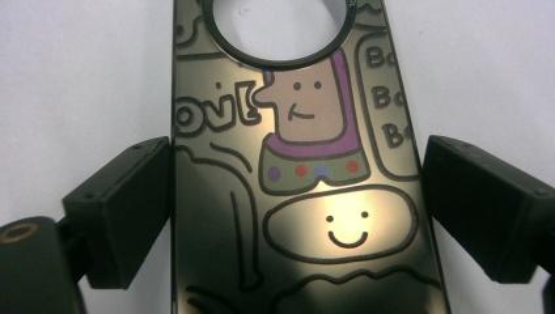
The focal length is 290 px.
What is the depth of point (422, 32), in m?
0.114
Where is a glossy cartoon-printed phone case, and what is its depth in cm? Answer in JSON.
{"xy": [303, 238], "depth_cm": 8.3}
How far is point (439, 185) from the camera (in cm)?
8.3
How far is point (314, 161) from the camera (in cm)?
8.9
